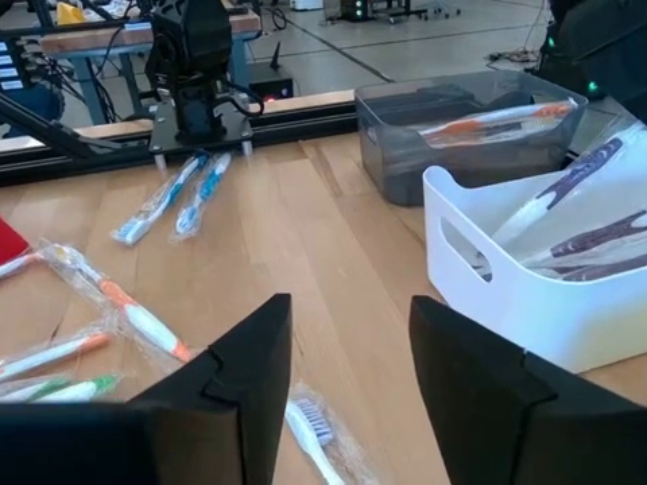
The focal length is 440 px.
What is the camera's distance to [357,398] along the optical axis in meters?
0.25

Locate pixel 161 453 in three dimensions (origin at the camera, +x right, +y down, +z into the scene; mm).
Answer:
(-13, 17, 35)

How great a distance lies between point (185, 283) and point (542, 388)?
312 mm

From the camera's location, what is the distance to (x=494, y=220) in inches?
13.22

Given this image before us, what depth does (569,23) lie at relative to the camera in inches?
8.69

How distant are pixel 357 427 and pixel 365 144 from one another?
30.7 centimetres

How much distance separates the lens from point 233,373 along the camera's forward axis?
6.5cm

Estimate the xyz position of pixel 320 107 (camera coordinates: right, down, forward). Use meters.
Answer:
(-0.005, -0.192, 0.620)

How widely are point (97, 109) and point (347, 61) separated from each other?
2.79 metres

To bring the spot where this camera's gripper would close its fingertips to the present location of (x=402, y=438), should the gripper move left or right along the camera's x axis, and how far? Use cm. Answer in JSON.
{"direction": "right", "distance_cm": 3.3}

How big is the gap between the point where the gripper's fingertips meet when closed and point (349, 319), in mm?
196

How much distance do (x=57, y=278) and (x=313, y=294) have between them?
0.21 meters

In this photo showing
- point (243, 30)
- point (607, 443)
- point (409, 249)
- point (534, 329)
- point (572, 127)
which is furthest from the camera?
point (243, 30)

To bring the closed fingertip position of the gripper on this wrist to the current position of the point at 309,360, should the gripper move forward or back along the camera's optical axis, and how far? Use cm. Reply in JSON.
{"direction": "forward", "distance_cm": 16.5}

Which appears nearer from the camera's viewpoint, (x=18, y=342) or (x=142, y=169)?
(x=18, y=342)

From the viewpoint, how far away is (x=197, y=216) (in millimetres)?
410

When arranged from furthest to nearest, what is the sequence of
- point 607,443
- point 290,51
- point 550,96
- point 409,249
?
point 290,51 > point 550,96 > point 409,249 > point 607,443

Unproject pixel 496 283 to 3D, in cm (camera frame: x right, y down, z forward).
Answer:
(9.3, 2.2, 23.6)

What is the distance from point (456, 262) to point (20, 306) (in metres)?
0.32

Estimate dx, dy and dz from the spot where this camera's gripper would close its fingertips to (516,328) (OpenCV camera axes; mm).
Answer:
(94, 27, 125)

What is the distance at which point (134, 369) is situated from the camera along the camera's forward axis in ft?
0.90

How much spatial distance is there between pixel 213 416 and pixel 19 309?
0.36 m

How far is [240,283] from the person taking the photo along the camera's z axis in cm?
33.9

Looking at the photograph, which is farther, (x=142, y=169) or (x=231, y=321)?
(x=142, y=169)

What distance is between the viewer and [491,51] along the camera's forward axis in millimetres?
3958

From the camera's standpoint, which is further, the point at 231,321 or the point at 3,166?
the point at 3,166

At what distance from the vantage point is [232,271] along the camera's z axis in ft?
1.16
